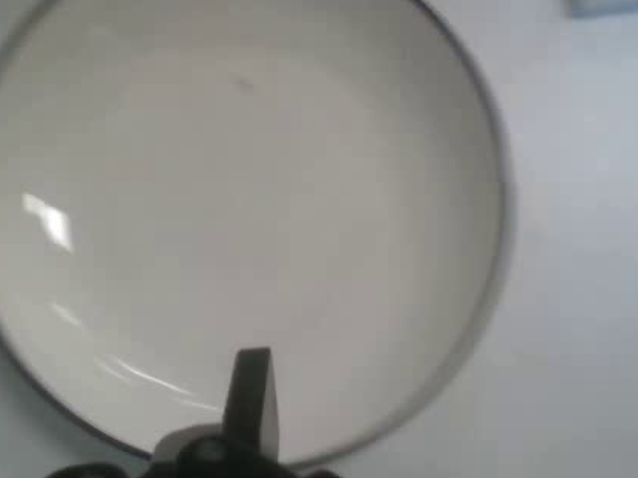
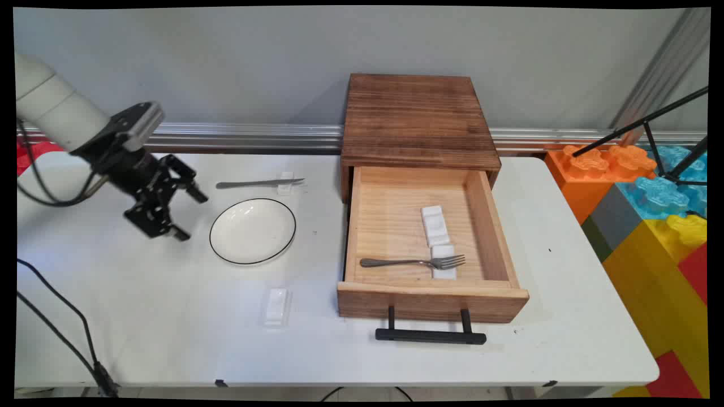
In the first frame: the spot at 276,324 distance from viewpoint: 0.327 m.
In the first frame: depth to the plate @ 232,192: 0.333 m.
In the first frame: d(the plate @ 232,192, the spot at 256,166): 0.013 m.
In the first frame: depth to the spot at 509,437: 0.325 m.
